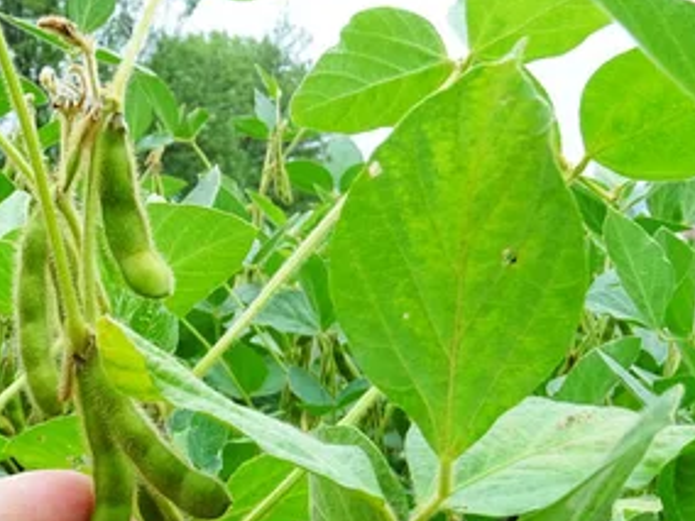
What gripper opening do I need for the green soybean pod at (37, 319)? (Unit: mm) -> roughly 11mm
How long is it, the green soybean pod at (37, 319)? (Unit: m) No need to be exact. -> Maybe 0.05m.
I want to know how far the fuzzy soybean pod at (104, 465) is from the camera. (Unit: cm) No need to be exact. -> Somewhere near 48cm.
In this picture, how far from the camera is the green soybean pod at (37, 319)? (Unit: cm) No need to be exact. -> Its depth is about 48cm.
